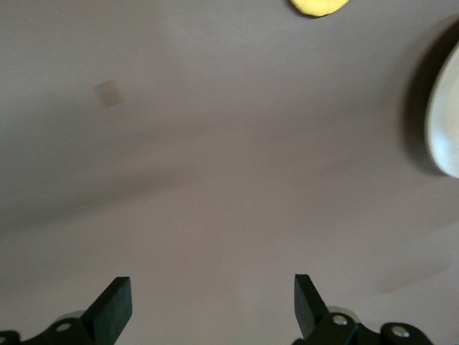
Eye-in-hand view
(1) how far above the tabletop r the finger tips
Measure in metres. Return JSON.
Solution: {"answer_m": 0.270}
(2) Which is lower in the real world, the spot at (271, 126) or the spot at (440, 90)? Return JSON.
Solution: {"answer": "spot at (271, 126)"}
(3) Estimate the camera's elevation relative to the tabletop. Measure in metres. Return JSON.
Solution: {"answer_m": 0.397}
